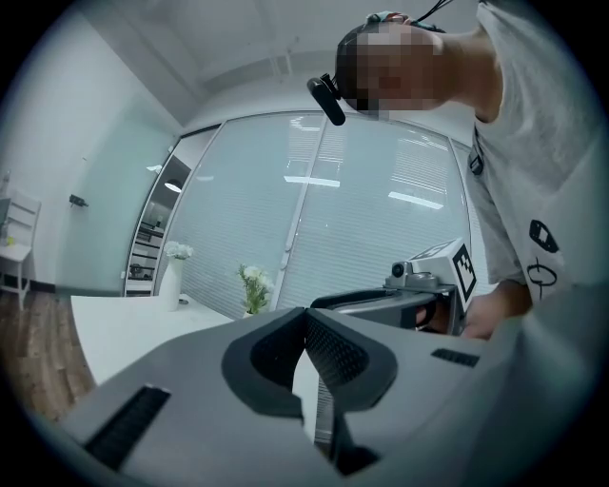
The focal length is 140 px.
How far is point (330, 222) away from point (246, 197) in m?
0.53

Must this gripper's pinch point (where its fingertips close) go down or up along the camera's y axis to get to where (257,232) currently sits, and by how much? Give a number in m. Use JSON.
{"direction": "up", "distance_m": 0.107}

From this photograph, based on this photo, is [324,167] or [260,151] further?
[260,151]

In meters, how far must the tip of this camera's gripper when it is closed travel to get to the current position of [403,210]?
0.77

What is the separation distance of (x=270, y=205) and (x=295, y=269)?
38.2 centimetres

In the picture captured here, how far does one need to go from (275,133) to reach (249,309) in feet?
3.66

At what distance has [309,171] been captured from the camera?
77.2 centimetres

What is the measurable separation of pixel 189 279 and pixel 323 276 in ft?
2.99

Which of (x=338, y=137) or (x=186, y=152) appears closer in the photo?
(x=338, y=137)

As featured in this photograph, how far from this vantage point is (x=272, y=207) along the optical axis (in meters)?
0.78

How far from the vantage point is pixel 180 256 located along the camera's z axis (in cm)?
49.7

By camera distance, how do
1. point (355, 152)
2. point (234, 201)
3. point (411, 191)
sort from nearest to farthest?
point (411, 191)
point (355, 152)
point (234, 201)

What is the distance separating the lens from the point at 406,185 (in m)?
0.66

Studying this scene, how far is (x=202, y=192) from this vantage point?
93.3 centimetres

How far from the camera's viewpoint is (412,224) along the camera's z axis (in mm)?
627

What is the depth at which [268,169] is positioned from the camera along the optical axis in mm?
834

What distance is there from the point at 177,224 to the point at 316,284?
46.86 inches

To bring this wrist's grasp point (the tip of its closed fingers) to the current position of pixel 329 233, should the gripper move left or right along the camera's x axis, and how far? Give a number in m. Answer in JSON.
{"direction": "right", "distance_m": 0.115}

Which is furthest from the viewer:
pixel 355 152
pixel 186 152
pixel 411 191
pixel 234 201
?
pixel 186 152

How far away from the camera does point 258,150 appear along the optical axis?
34.70 inches

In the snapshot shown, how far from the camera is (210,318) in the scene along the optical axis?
0.56m

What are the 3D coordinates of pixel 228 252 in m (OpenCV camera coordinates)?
(-0.451, 0.062, 0.795)

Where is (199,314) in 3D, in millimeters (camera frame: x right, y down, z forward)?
(-502, 345, 551)

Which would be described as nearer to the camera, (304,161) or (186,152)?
(304,161)

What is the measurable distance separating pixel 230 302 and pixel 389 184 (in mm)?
1105

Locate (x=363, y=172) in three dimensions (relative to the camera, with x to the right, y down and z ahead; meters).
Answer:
(0.322, -0.385, 0.718)

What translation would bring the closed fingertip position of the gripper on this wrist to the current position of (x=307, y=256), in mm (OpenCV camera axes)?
(7, 17, 593)
